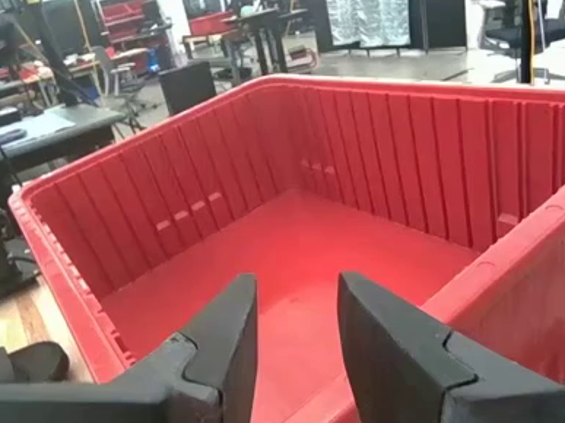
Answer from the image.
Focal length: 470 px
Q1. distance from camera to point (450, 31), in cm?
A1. 540 cm

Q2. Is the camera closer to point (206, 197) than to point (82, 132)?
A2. Yes

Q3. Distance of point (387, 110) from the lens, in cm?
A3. 58 cm

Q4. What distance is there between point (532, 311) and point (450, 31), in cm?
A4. 576 cm

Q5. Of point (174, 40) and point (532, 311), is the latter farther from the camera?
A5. No

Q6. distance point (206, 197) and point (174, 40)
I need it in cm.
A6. 517 cm

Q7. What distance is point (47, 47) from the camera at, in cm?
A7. 150 cm

